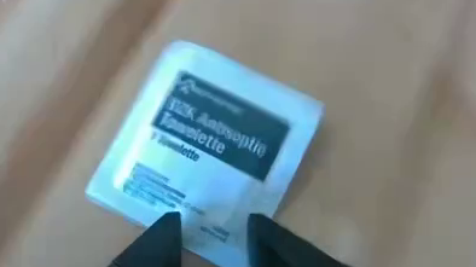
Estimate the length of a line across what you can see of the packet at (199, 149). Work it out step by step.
Real size: about 5.2 cm
Edge pixels: (127, 113), (285, 192)
Apparent size = sqrt((285 - 127)^2 + (192 - 113)^2) = 177 px
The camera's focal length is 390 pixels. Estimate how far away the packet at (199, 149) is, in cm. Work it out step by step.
Depth = focal length * real size / apparent size = 390 * 5.2 / 177 = 11.5 cm
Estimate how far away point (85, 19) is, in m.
0.129
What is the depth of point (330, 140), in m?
0.122
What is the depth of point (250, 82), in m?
0.122
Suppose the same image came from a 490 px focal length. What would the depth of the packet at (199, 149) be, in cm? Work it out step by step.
Depth = focal length * real size / apparent size = 490 * 5.2 / 177 = 14.4 cm
